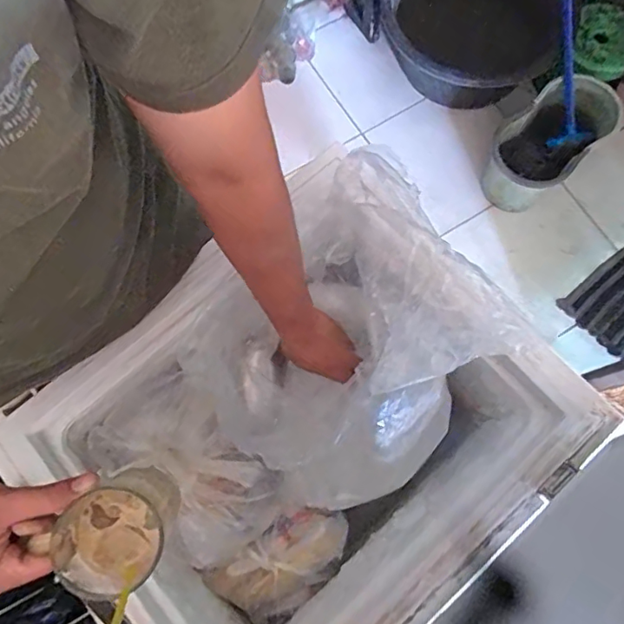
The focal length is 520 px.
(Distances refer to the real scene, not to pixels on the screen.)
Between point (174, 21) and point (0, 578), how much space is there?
36.9 centimetres

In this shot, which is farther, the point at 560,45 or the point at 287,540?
the point at 560,45

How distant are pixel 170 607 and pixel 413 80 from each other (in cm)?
150.8

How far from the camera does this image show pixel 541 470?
0.542m

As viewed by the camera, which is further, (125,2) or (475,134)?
(475,134)

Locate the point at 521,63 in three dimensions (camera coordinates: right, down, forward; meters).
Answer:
(0.614, -0.728, 1.502)

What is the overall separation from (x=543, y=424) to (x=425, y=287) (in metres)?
0.202

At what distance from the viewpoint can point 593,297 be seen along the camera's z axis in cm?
138.6

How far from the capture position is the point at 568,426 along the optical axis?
55.4cm

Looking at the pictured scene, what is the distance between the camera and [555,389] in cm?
56.7

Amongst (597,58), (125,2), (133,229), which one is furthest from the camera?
(597,58)

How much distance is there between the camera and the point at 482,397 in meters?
0.668

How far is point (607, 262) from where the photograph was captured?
141.5 cm

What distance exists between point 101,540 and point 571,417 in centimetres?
47.0

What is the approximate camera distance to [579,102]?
1348mm

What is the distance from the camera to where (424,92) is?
5.140 ft

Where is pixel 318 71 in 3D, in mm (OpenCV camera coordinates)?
(19, -758, 1620)

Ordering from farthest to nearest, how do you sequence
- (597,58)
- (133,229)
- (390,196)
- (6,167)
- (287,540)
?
(597,58), (287,540), (390,196), (133,229), (6,167)

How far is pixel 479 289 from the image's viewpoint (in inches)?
20.50

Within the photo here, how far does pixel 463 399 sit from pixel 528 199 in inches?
32.36

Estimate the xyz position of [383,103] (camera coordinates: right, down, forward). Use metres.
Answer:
(0.221, -0.647, 1.595)

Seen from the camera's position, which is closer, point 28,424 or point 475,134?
point 28,424

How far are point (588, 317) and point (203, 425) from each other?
1.167m
